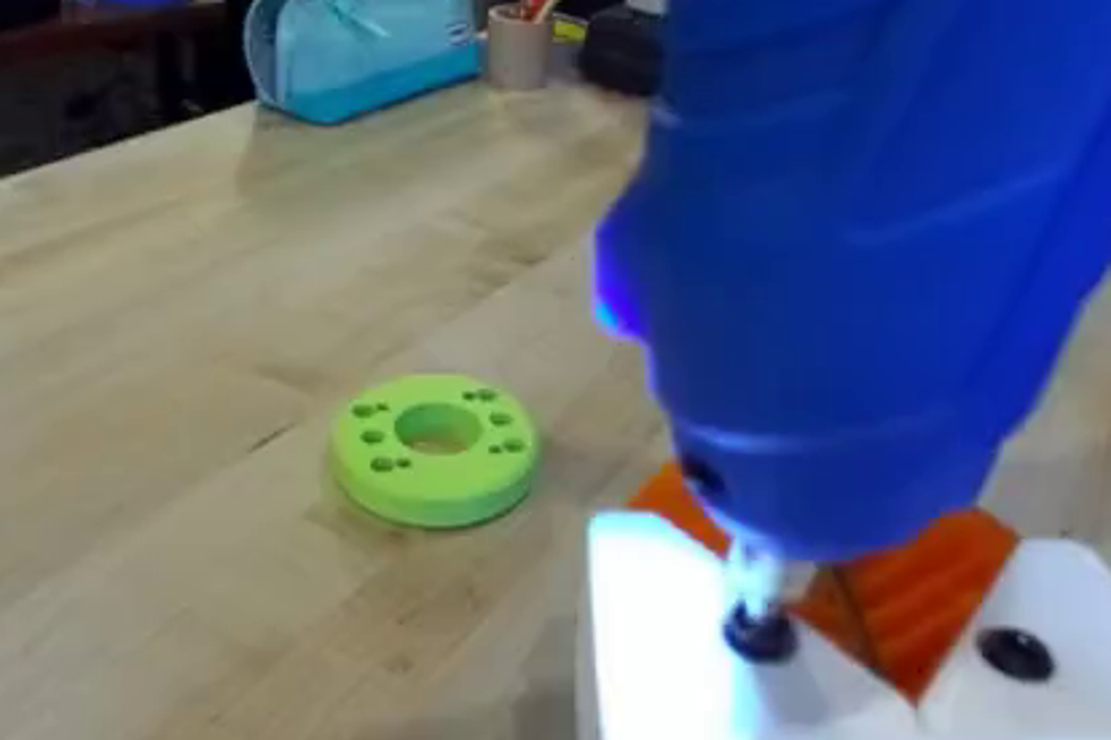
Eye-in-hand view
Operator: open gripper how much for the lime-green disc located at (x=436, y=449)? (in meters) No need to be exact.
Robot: About 0.09 m.
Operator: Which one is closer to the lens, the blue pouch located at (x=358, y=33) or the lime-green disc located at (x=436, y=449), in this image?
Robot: The lime-green disc.
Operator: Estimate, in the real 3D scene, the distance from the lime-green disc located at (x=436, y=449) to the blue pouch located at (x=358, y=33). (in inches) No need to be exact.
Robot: About 18 in.
